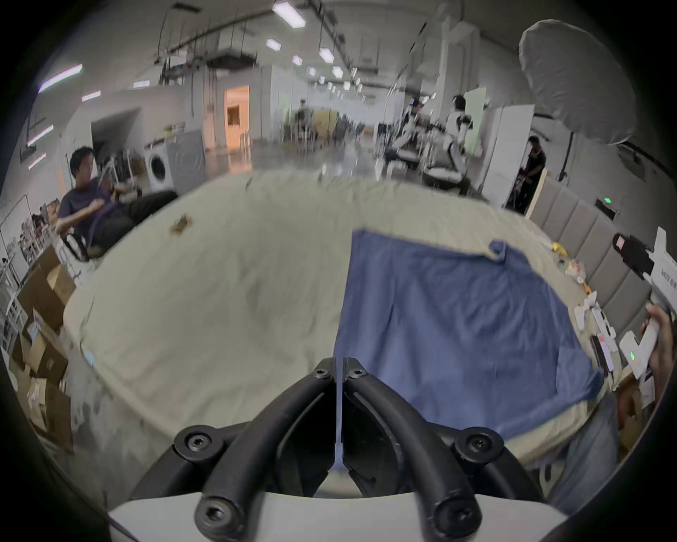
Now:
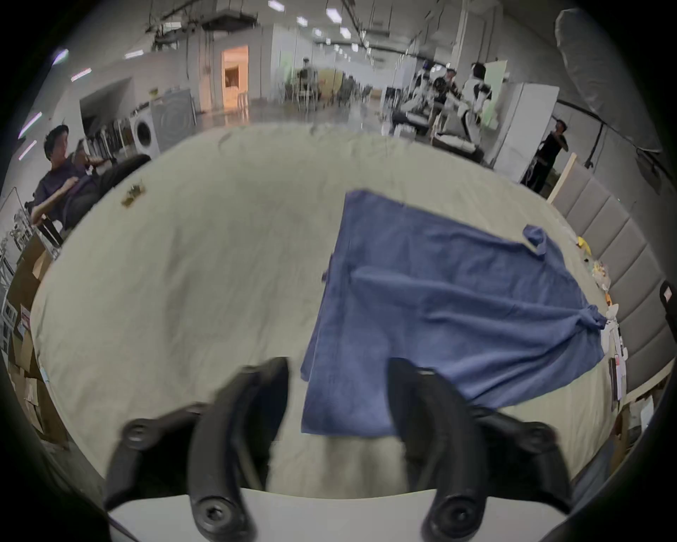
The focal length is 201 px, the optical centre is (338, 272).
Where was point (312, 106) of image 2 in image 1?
[310, 147]
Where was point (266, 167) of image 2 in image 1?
[290, 215]
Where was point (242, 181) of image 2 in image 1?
[276, 225]
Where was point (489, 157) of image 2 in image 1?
[477, 183]
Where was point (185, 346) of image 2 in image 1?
[263, 306]
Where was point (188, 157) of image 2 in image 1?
[224, 202]
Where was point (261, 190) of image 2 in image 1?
[290, 232]
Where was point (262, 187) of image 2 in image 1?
[291, 230]
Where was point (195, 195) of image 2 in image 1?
[245, 232]
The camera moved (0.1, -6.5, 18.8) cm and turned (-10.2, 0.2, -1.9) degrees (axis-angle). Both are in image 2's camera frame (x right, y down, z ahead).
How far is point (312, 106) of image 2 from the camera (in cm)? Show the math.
In image 1: (310, 147)
Lens distortion: too large to triangulate
Depth ~ 369.9 cm
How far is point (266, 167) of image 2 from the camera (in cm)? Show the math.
In image 1: (290, 215)
Lens distortion: too large to triangulate
Depth ~ 33.4 cm
